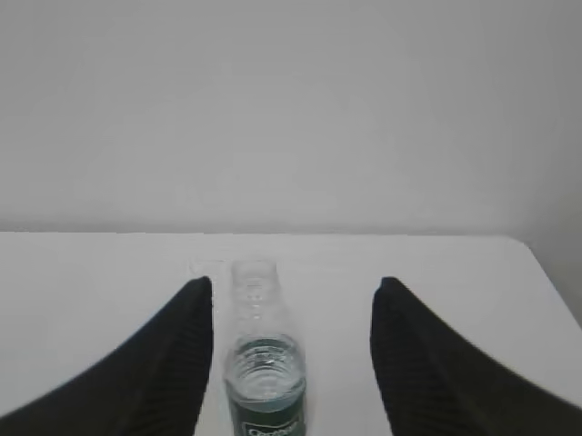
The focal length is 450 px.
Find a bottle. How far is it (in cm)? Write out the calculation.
Location: (265, 362)
Edges: (228, 348), (300, 348)
Size in pixels = 300 − 228 = 72 px
Real size ≈ 5.3 cm
Distance = focal length × real size ÷ size in pixels = 450 × 5.3 ÷ 72 = 33.1 cm
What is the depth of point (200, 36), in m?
0.484
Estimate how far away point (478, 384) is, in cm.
7.2
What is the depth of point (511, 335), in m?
0.443
